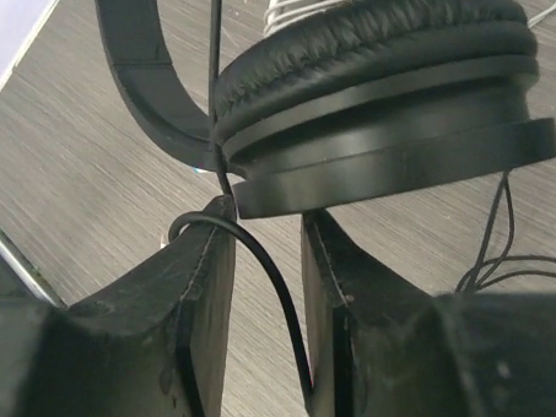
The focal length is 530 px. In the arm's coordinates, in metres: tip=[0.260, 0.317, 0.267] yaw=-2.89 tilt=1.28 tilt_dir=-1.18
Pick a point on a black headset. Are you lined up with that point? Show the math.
Black headset: pixel (372, 109)
Where the gripper would land if it went straight down: (425, 299)
Offset right in the picture ≈ 0.043 m (measured in the arm's xy plane; from this camera angle, the point appears left of the landing spot)
Offset up in the picture ≈ 0.004 m
Picture right, in the arm's axes = (cos(yaw), sin(yaw)) = (cos(-2.89), sin(-2.89)) = (-0.969, -0.249)
Picture up, in the arm's axes = (-sin(yaw), cos(yaw)) = (0.249, -0.969)
Move = offset right × picture right + offset up × picture up = 0.043 × (-0.969, -0.249) + 0.004 × (0.249, -0.969) = (-0.041, -0.015) m
New position = tip + move = (0.260, 0.317) + (-0.041, -0.015) = (0.219, 0.302) m
Length of the move = √((-0.041)² + (-0.015)²) = 0.044 m
Lined up (within 0.02 m)? 0.044 ≥ 0.02, so no
